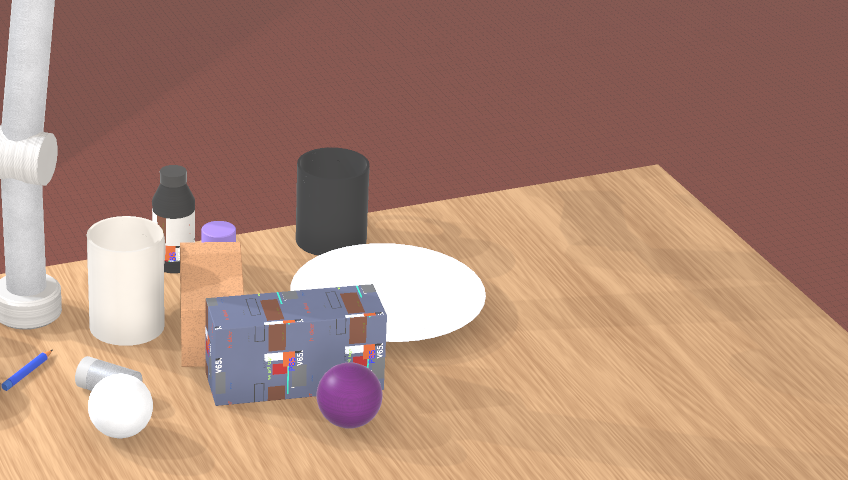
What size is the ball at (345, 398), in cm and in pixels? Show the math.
Actual size ≈ 6.5 cm
Edge pixels: (326, 418), (372, 372)
Size in the image = sqrt((372 - 326)^2 + (418 - 372)^2) = 65 px
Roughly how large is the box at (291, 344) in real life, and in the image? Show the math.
Actual size ≈ 18.4 cm
Edge pixels: (206, 352), (385, 337)
Size in the image = sqrt((385 - 206)^2 + (352 - 337)^2) = 180 px
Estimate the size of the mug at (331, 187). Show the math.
Actual size ≈ 12.4 cm
Edge pixels: (330, 250), (333, 147)
Size in the image = sqrt((333 - 330)^2 + (250 - 147)^2) = 103 px
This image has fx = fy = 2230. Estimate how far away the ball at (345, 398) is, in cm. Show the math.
Distance from the camera = focal length * actual size / size in the image = 2230 * 6.5 / 65 = 223.0 cm
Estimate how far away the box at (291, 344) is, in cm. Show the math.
Distance from the camera = focal length * actual size / size in the image = 2230 * 18.4 / 180 = 228.0 cm
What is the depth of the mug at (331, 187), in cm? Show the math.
Distance from the camera = focal length * actual size / size in the image = 2230 * 12.4 / 103 = 268.5 cm
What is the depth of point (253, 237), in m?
2.606
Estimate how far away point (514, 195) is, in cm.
272.9
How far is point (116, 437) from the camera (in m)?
2.215
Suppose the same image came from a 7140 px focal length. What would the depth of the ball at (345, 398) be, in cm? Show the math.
Distance from the camera = focal length * actual size / size in the image = 7140 * 6.5 / 65 = 714.0 cm
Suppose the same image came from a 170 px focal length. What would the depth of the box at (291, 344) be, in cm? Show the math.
Distance from the camera = focal length * actual size / size in the image = 170 * 18.4 / 180 = 17.4 cm
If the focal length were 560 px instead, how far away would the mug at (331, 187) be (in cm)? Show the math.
Distance from the camera = focal length * actual size / size in the image = 560 * 12.4 / 103 = 67.4 cm
